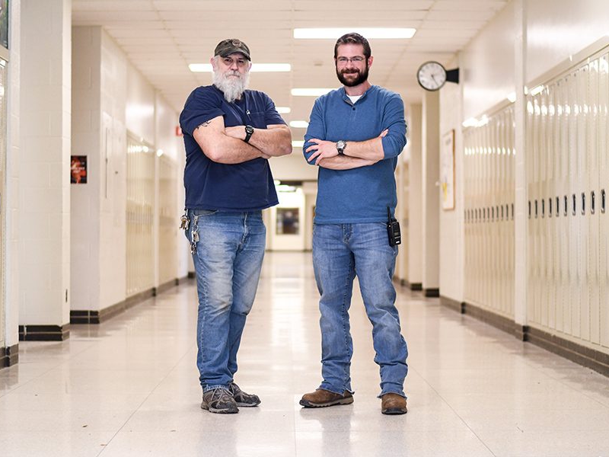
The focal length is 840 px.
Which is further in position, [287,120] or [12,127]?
[287,120]

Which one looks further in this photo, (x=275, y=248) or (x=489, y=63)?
(x=275, y=248)

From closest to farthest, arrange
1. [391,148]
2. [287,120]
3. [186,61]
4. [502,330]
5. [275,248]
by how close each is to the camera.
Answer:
[391,148], [502,330], [186,61], [287,120], [275,248]

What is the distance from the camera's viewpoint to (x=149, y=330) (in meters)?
7.63

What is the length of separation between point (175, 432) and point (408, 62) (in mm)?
8054

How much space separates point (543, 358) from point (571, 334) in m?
0.25

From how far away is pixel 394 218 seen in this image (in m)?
3.88

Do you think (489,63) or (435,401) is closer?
(435,401)

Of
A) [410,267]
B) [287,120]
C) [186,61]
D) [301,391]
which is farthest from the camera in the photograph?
[287,120]

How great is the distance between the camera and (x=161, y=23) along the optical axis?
338 inches

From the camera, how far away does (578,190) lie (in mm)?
5771

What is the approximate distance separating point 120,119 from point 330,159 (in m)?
6.37

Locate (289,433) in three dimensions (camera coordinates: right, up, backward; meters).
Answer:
(-0.06, -0.84, -3.44)

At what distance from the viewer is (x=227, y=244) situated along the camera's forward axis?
12.8ft

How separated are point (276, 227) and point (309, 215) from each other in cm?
178

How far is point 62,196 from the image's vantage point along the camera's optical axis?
23.1 feet

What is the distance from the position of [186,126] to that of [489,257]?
5.34 m

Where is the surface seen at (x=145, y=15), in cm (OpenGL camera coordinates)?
(-157, 209, -827)

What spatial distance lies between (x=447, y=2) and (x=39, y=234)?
424 cm

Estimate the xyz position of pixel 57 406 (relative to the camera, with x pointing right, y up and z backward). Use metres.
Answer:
(-1.19, -0.85, -4.03)

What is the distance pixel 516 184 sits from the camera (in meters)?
7.40

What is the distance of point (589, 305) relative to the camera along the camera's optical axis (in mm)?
5552

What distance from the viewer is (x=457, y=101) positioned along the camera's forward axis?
10.1 m
